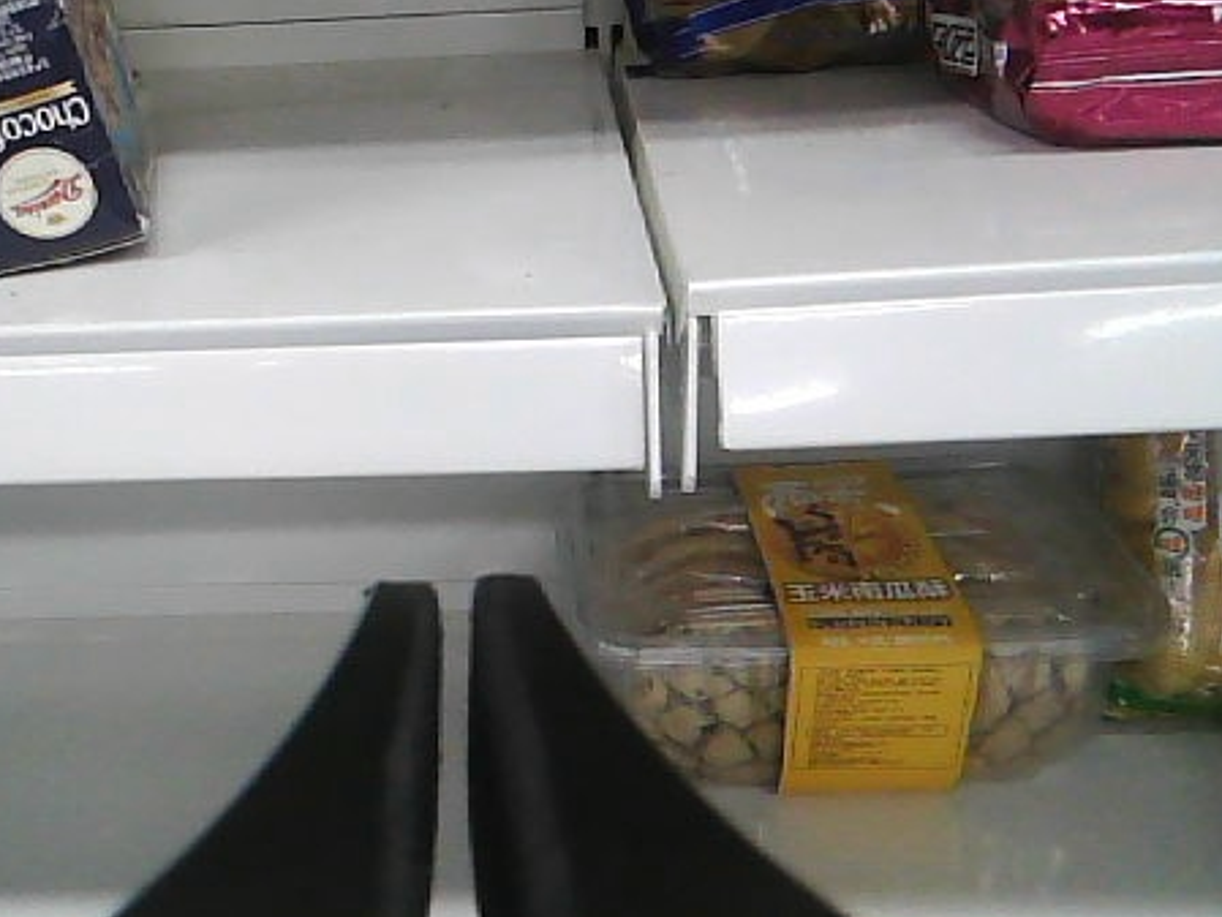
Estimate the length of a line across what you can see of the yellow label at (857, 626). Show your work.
Real size: about 7.4 cm
Edge pixels: (788, 636), (971, 610)
Size in pixels = sqrt((971 - 788)^2 + (636 - 610)^2) = 185 px
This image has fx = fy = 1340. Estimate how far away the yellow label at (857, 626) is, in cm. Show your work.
Depth = focal length * real size / size in pixels = 1340 * 7.4 / 185 = 53.6 cm
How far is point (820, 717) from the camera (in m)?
0.54
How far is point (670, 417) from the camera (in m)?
0.28
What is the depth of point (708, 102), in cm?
46.7
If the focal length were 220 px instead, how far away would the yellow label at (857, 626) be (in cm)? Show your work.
Depth = focal length * real size / size in pixels = 220 * 7.4 / 185 = 8.8 cm
